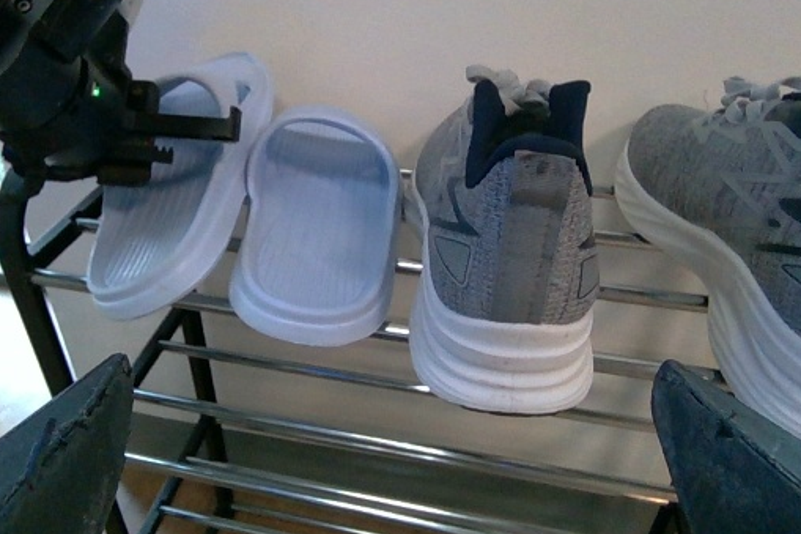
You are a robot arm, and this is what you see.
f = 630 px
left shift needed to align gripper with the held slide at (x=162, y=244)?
Yes
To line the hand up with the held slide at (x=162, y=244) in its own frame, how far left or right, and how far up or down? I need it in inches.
Left 4.0 inches, then down 3.9 inches
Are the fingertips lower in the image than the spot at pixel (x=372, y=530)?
No
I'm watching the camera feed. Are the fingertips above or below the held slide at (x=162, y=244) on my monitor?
Below
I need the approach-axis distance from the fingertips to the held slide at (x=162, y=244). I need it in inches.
8.1 inches
